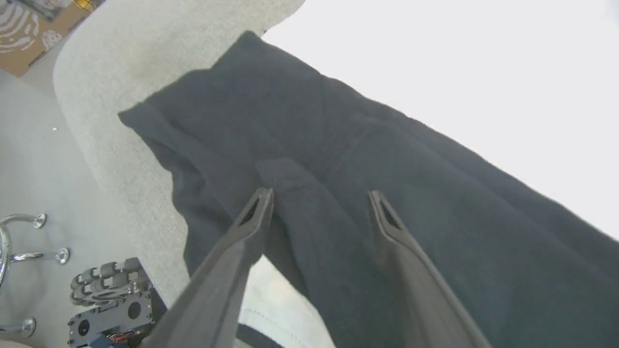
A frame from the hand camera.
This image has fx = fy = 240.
What's the as-the-crow-flies distance from the point at (287, 135) to the point at (450, 233), in mm?
99

Report the depth value at the point at (539, 67). (Unit: mm)
121

Is the camera more than 68 mm away from the point at (331, 60)? Write 1 for yes and 0 for no.
1

Is the point at (546, 189) more distant from the camera than 200 mm? Write 1 for yes and 0 for no.
0

Answer this for the image: the point at (450, 233) closer to the camera than the point at (287, 135)? Write 1 for yes and 0 for no.
1

Judging from the image, how far is the point at (416, 18) from the point at (331, 60), in mm?
61

